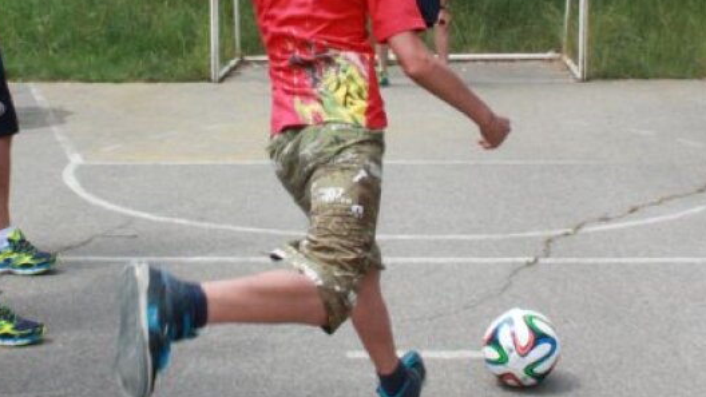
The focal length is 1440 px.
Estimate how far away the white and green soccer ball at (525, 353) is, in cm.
473.0
